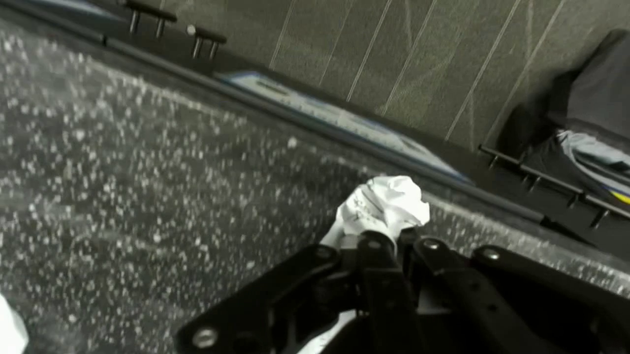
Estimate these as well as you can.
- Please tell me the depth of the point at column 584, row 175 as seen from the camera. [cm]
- About 84.0cm.
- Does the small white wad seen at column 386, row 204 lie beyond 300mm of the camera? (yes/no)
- No.
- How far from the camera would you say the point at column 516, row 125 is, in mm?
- About 1005mm.
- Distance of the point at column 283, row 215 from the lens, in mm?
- About 172mm.
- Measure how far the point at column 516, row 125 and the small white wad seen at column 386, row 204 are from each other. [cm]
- About 101.4cm.
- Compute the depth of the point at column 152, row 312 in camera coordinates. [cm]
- About 19.0cm.
